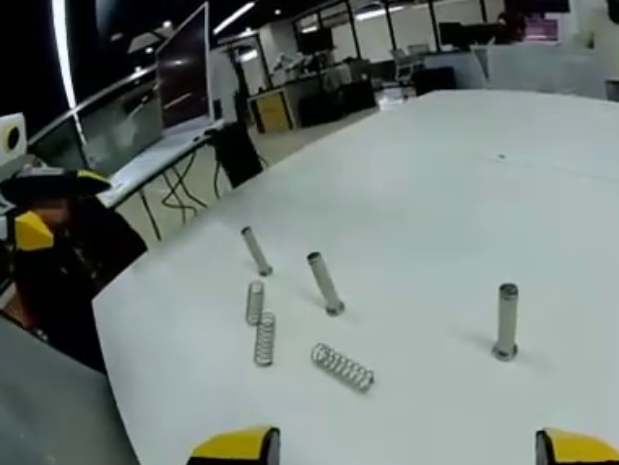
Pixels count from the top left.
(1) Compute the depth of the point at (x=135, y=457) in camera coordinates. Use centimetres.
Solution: 22.2
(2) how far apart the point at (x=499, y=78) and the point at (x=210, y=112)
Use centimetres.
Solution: 98.8
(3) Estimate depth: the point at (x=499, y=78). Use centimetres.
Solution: 101.0
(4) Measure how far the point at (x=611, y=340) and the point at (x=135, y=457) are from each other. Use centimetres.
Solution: 38.5
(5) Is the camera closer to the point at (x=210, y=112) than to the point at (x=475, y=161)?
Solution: no
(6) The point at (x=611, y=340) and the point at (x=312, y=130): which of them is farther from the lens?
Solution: point at (x=312, y=130)
